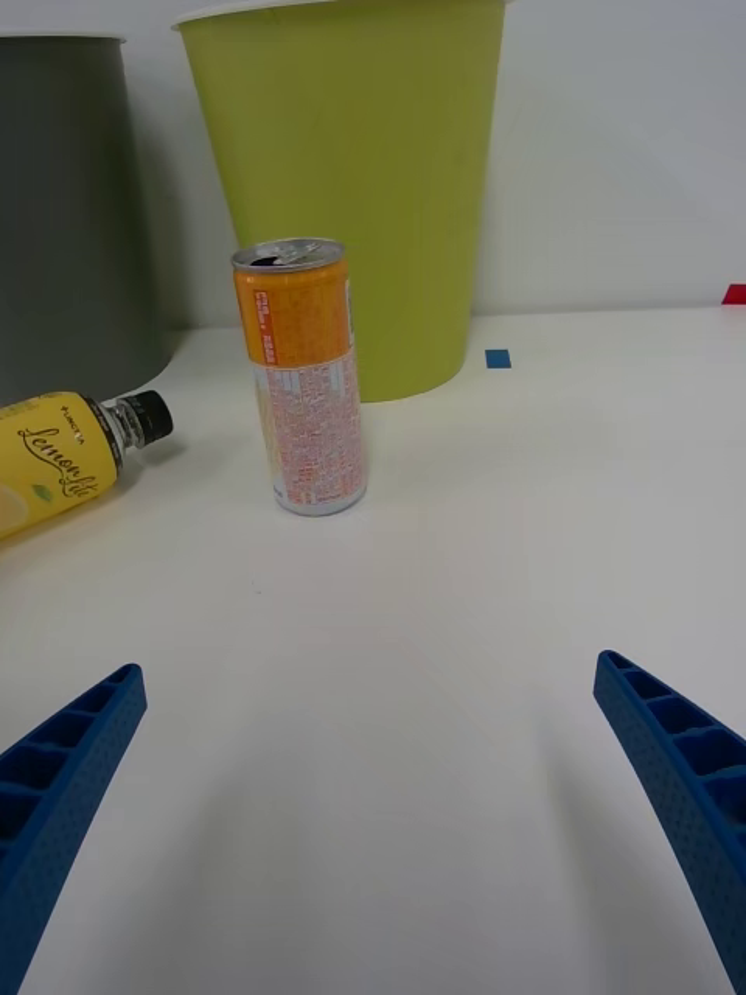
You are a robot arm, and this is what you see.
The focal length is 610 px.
- How wide is the upright orange can where the fingers would close on it? In cm, please. No need to be exact.
- 5 centimetres.
- Tell me the distance from the viewpoint to the upright orange can.
1) 28 centimetres
2) 8 centimetres
3) 15 centimetres
4) 52 centimetres
- 1)
- What size is the upright orange can along its longest edge?
1) 14 centimetres
2) 7 centimetres
3) 3 centimetres
4) 28 centimetres
- 1)
